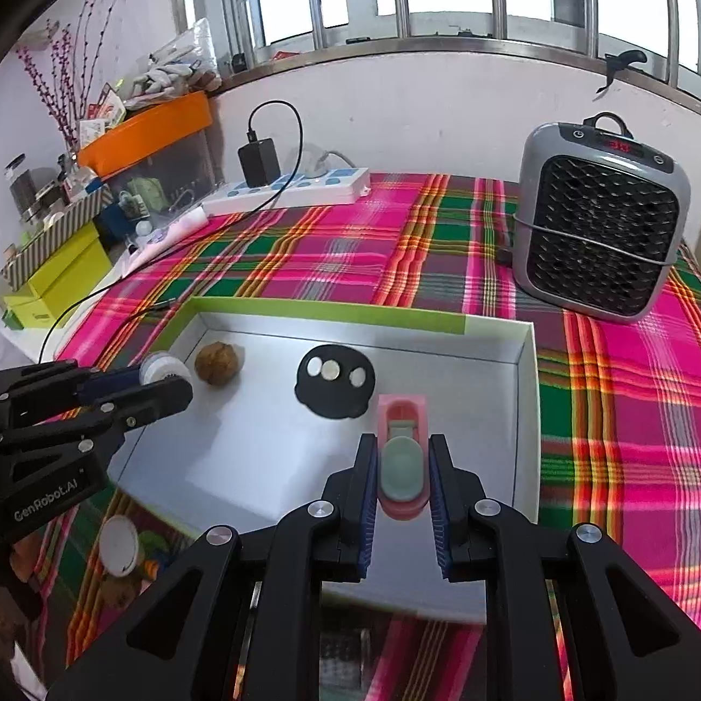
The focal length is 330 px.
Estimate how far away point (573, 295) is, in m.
0.206
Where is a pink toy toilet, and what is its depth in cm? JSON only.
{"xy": [402, 458], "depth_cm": 10.8}
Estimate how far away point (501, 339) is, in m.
0.183
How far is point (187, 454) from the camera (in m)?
0.169
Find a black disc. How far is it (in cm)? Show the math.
Pixel: (335, 389)
Opposite edges: (326, 418), (344, 345)
Span in the image = √((344 − 326)² + (418 − 345)²) = 75 px
Real span ≈ 4.1 cm
Distance from the camera = focal length × real span / span in the image = 330 × 4.1 / 75 = 18.0 cm
